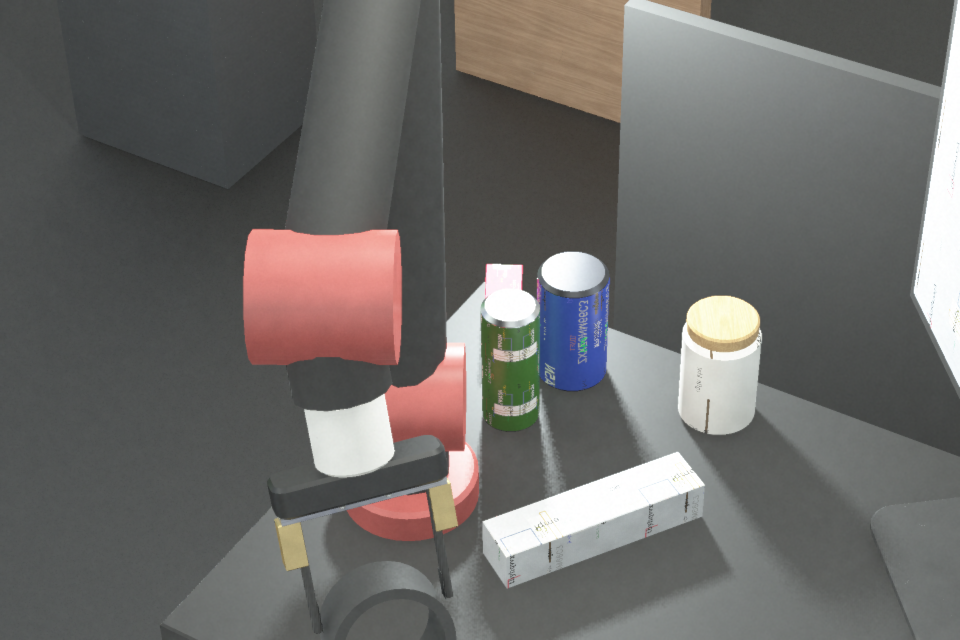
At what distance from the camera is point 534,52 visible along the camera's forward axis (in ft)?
11.69

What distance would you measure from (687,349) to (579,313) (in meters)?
0.10

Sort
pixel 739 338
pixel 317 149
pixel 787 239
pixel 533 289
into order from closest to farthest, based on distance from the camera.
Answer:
pixel 317 149
pixel 739 338
pixel 787 239
pixel 533 289

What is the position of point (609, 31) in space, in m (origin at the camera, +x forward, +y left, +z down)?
(3.451, -0.212, -0.472)

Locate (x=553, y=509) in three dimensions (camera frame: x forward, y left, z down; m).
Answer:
(1.812, -0.063, 0.163)

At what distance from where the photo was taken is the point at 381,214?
1.46 m

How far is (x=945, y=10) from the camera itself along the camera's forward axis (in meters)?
3.81

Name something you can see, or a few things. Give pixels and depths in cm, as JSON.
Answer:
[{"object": "jar", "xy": [719, 365], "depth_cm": 187.6}, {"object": "can", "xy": [510, 360], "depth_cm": 188.3}]

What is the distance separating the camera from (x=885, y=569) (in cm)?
180.4

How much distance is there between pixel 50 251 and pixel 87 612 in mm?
776

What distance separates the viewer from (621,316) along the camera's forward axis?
2.49m

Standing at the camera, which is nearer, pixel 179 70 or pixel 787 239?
pixel 787 239

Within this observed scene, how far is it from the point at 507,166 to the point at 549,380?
1516 millimetres

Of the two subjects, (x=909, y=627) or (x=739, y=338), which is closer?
(x=909, y=627)

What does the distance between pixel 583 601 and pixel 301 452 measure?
1.22m

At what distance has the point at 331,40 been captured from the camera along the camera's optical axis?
1504 millimetres

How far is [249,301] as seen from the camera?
1408mm

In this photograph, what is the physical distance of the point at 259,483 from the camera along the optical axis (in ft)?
9.54
